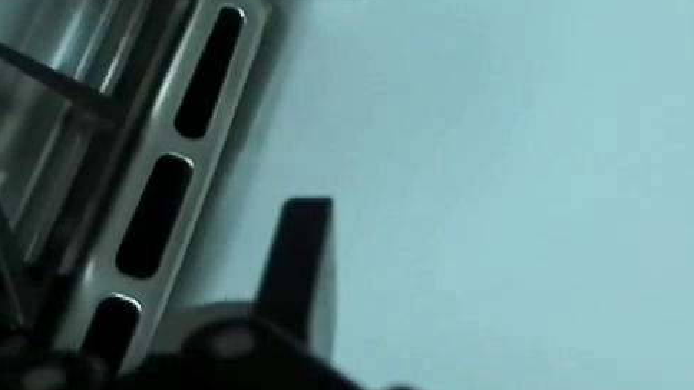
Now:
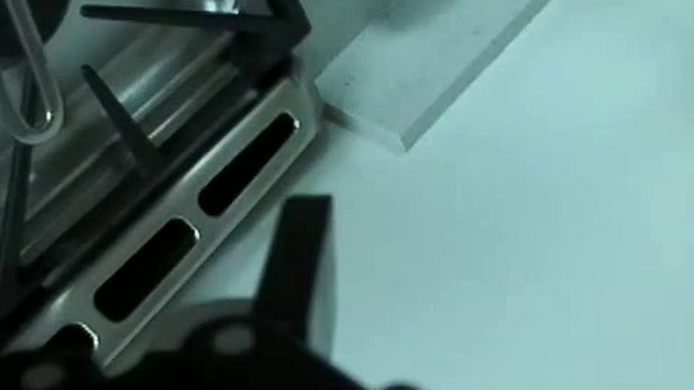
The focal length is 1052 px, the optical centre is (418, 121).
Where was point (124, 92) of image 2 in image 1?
[55, 54]
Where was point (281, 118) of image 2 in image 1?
[224, 13]
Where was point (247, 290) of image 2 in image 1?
[267, 194]
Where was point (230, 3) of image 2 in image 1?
out of view
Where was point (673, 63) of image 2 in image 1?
out of view
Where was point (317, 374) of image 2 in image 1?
on the gripper
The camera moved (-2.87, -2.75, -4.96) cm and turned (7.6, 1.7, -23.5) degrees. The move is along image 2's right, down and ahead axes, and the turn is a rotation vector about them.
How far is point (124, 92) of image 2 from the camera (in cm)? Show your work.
Match in image 1: (55, 54)
Lens distortion: small
With the camera's turn undone = (55, 54) rotated by (-7.6, -1.7, 23.5) degrees = (53, 44)
Disparity in x = 53 - 124 = -71 px
Pixels from centre = 53 - 418 = -365 px
Depth = (focal length * move right - pixels from centre * move ahead) / disparity = (1052 * (-2.87) - (-365) * (-4.96)) / (-71) = (-3019.24 - 1810.4) / (-71) = -4829.64 / (-71) = 68.0 cm
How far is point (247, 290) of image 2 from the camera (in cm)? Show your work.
Match in image 1: (267, 194)
Lens distortion: small
With the camera's turn undone = (267, 194) rotated by (-7.6, -1.7, 23.5) degrees = (188, 259)
Disparity in x = 188 - 247 = -59 px
Pixels from centre = 188 - 418 = -230 px
Depth = (focal length * move right - pixels from centre * move ahead) / disparity = (1052 * (-2.87) - (-230) * (-4.96)) / (-59) = (-3019.24 - 1140.8) / (-59) = -4160.04 / (-59) = 70.5 cm
